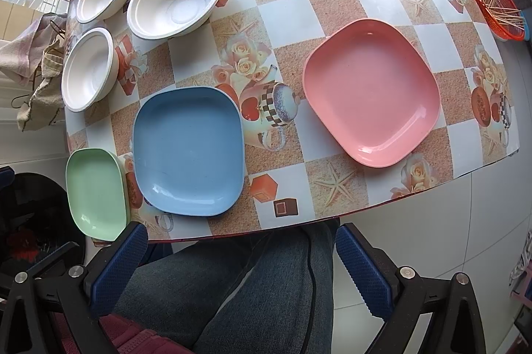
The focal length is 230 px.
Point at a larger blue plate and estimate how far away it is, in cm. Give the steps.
Location: (188, 151)
Opposite edges: (184, 87), (191, 216)
Span in pixels = √((191 - 184)² + (216 - 87)²) = 129 px
Real span ≈ 12.6 cm
Depth = focal length · real span / span in pixels = 230 · 12.6 / 129 = 22.5 cm
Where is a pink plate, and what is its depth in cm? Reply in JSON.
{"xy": [372, 92], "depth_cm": 15.4}
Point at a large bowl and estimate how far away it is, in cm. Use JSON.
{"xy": [175, 3], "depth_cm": 19.1}
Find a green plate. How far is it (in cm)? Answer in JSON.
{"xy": [96, 192], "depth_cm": 25.7}
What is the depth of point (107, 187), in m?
0.254
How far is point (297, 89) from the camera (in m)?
0.183
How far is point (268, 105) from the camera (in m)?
0.193
